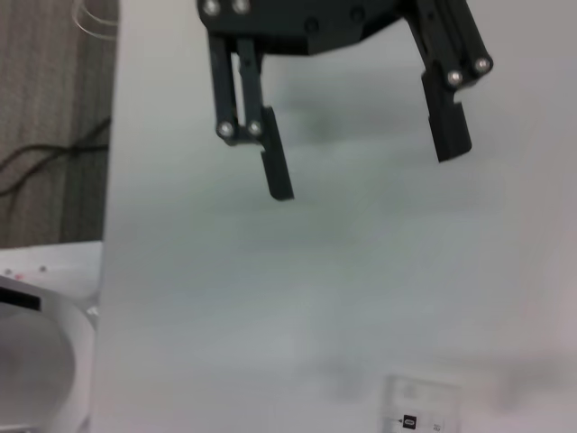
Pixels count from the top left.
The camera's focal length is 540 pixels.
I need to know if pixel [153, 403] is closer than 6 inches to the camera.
nope
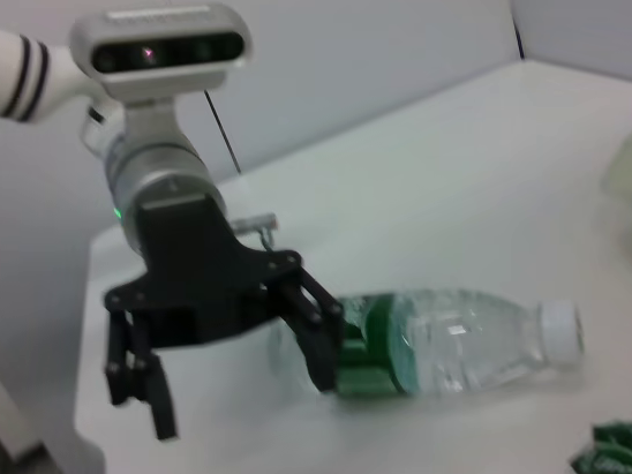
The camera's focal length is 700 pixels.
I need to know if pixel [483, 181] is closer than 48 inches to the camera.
yep
